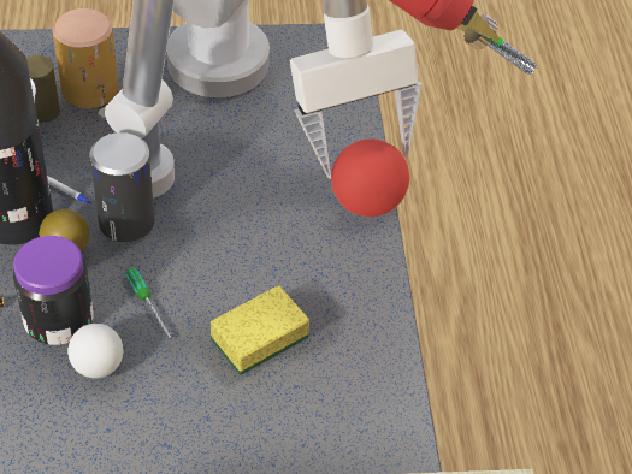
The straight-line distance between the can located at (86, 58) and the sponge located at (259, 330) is 43 centimetres.
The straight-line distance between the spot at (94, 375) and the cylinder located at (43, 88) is 42 centimetres.
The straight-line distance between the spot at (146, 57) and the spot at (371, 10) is 155 centimetres.
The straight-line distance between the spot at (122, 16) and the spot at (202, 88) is 123 centimetres.
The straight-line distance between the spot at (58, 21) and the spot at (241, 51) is 24 centimetres.
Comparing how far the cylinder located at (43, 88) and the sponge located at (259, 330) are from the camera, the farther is the cylinder.
